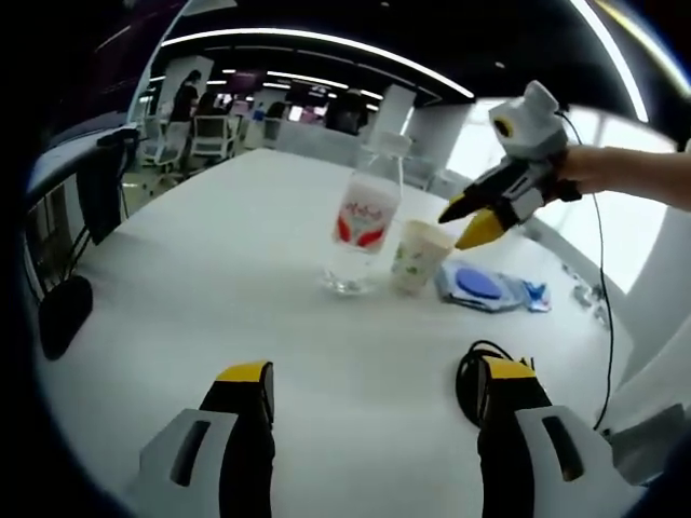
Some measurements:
The physical width of the pale paper cup comes out to 57 mm.
From the lens, the pale paper cup is about 259 mm away.
The estimate for the length of the pale paper cup is 99 mm.
The bottle sits 200 mm from the camera.
The distance from the bottle at (370, 202) to the pale paper cup at (425, 245) is 93 mm.
